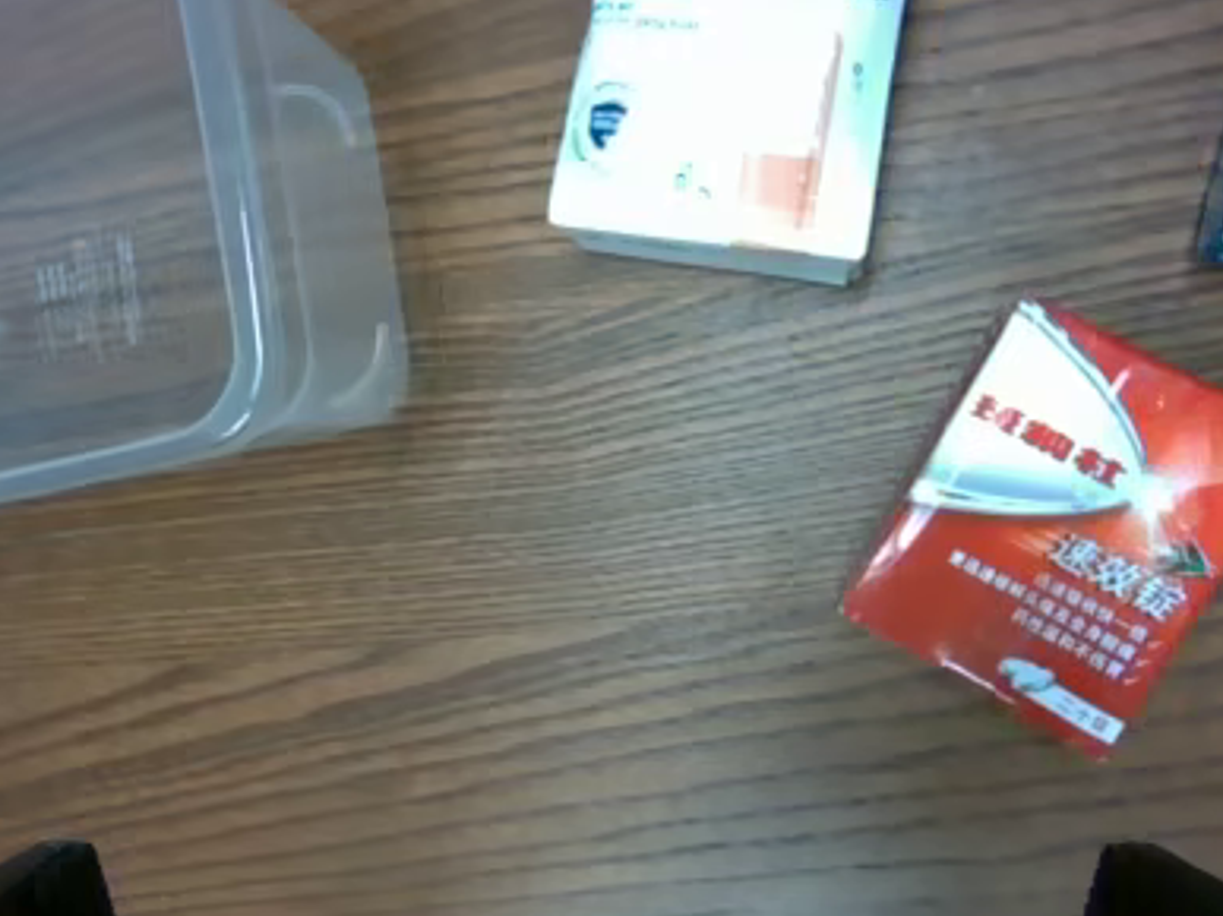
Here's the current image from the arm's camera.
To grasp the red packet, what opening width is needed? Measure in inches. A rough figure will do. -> 3 inches
